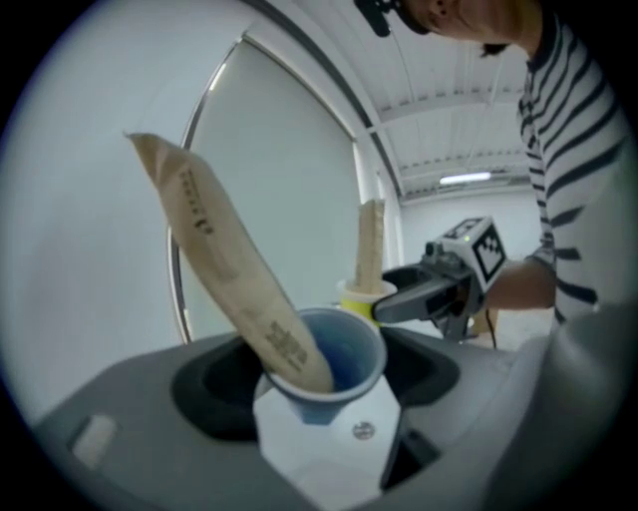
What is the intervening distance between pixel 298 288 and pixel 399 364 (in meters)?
0.604

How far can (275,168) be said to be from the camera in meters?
0.594

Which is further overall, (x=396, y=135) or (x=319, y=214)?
(x=396, y=135)

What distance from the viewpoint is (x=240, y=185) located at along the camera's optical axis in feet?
1.483

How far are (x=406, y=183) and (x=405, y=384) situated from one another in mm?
4222

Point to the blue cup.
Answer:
(335,361)

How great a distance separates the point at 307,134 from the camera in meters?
0.816

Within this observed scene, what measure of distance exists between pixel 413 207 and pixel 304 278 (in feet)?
14.527

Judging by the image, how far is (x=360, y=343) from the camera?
0.323ft

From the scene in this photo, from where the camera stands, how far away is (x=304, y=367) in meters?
0.070

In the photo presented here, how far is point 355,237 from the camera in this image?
128.0 cm

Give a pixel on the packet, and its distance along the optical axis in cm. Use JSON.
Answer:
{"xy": [219, 268], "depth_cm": 5.1}

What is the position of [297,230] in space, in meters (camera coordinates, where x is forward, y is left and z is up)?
(0.687, 0.105, 0.116)

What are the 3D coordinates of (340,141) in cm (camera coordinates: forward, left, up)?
(126.2, -19.9, 112.0)

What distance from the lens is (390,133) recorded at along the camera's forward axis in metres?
1.722

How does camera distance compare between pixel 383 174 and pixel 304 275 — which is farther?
pixel 383 174

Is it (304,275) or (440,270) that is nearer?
(440,270)

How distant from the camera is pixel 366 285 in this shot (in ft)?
0.597

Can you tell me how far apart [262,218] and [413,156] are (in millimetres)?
3091
